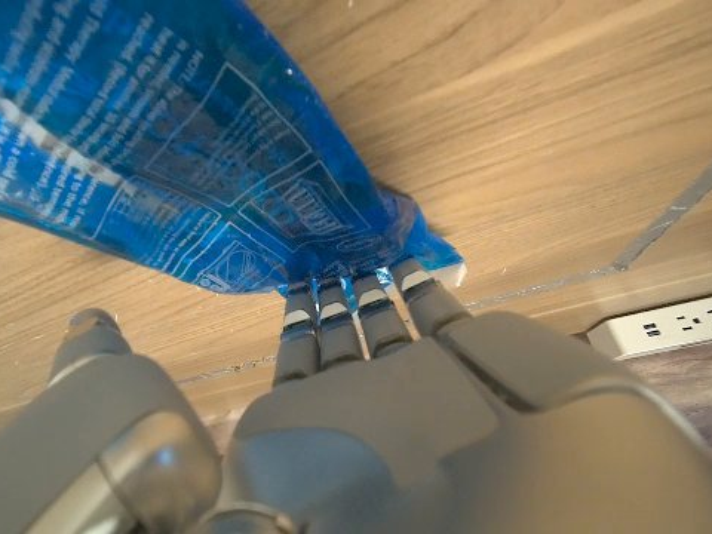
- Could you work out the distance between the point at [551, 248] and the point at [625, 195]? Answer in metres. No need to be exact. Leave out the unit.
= 0.03
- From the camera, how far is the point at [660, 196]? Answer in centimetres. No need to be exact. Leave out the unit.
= 16
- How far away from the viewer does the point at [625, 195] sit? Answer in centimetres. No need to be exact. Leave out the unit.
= 16
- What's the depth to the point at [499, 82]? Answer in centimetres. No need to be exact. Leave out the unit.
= 10
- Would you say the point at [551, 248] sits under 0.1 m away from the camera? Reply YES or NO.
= NO.
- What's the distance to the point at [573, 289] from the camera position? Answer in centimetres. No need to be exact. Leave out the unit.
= 23
